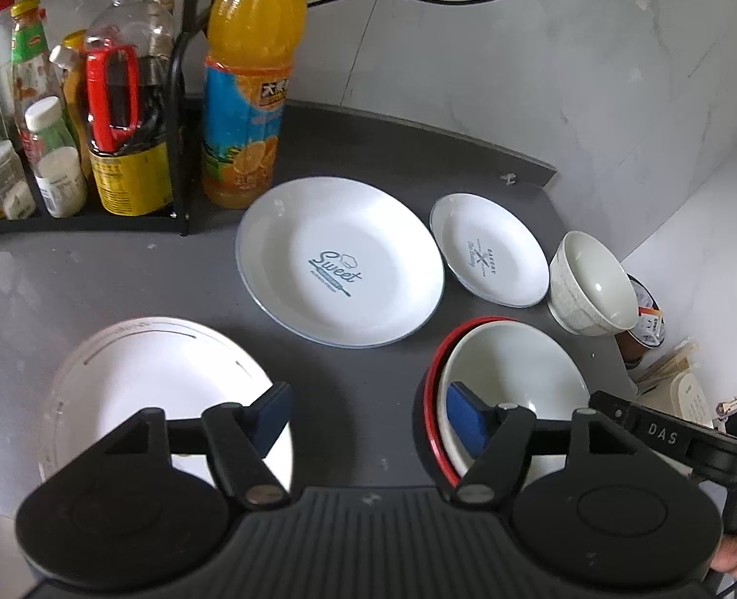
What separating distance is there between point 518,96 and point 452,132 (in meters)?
0.125

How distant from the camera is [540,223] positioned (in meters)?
0.548

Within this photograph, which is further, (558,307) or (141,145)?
(558,307)

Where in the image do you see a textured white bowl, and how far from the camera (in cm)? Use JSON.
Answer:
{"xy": [592, 285], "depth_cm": 46.2}

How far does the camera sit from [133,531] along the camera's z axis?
4.1 cm

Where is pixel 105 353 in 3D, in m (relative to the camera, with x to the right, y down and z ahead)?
(-0.210, 0.043, 0.229)

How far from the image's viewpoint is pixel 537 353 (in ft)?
0.945

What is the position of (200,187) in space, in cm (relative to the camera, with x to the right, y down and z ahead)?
(-19.4, -13.0, 37.2)

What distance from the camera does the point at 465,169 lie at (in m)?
0.555

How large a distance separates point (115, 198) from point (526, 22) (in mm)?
541

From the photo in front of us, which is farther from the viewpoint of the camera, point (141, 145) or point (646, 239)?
point (646, 239)

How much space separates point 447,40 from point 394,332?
0.386m

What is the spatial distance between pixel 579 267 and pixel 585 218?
0.387 metres

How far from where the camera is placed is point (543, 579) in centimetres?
3.6

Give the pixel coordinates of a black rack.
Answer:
(180,125)

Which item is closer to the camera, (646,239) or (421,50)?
(421,50)

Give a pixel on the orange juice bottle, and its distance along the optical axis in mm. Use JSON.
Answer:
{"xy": [248, 91], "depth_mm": 250}

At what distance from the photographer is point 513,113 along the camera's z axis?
49.1 centimetres

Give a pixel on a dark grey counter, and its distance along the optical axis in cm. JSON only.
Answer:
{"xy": [107, 280], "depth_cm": 28.3}

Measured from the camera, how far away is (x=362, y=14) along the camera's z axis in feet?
1.115

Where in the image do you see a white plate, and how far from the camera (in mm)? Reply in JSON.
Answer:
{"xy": [146, 382], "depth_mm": 244}

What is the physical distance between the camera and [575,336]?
1.427ft
